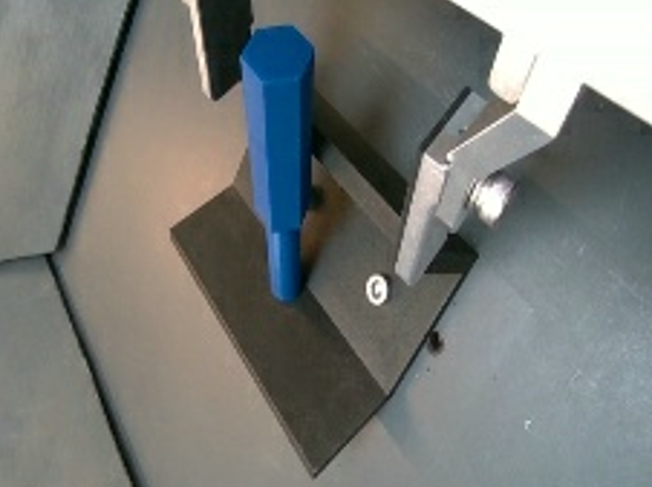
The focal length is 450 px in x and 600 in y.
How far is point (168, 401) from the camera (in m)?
0.295
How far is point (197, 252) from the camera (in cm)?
22.8
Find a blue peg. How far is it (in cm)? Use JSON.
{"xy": [278, 61], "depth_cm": 13.4}
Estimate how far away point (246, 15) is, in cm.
15.6
